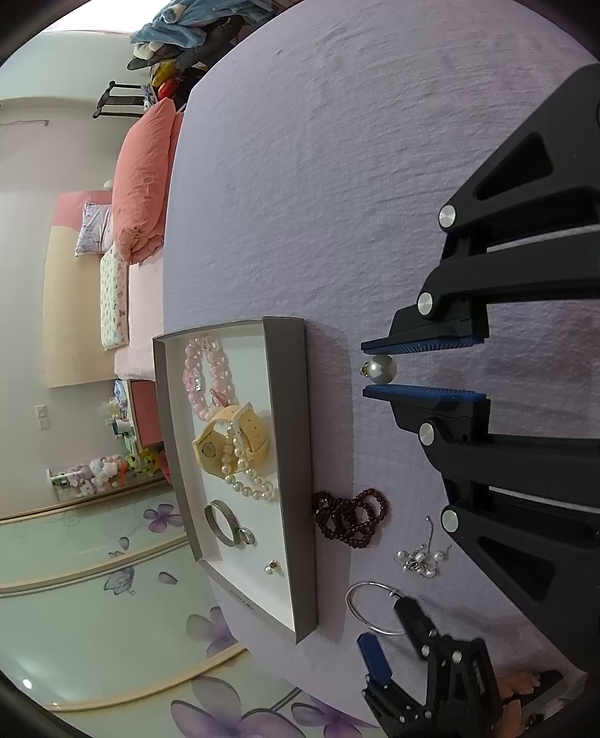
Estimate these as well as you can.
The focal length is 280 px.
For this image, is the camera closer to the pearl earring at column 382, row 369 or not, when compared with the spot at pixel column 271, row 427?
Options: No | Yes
Yes
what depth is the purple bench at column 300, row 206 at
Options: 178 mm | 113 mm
178 mm
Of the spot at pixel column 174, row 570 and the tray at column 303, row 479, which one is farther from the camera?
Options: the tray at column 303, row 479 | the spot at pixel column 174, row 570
the spot at pixel column 174, row 570
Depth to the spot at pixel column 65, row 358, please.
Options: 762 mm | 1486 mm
1486 mm
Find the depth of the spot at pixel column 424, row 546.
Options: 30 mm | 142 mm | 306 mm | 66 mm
142 mm
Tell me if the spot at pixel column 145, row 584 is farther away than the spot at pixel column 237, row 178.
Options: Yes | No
Yes
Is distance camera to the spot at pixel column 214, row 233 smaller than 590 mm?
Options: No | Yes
Yes
